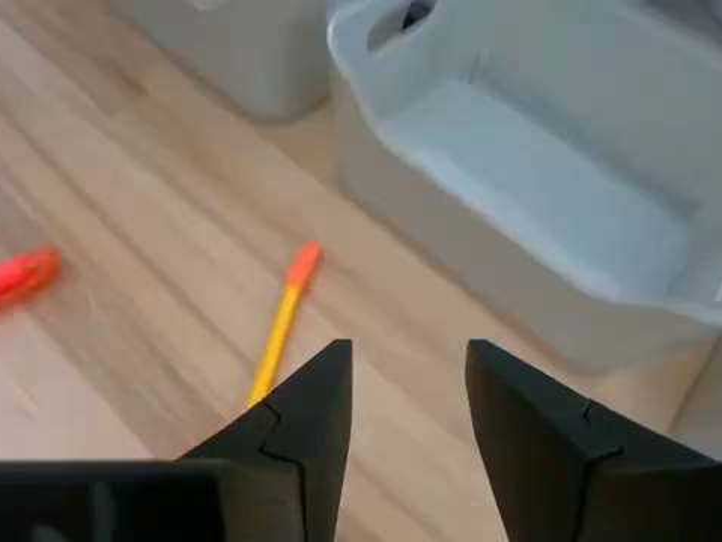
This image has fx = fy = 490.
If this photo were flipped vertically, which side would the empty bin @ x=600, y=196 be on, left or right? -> right
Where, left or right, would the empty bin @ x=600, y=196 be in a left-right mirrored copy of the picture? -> left
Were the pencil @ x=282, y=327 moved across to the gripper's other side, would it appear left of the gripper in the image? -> no
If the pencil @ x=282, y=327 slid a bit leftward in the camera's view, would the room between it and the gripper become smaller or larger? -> larger
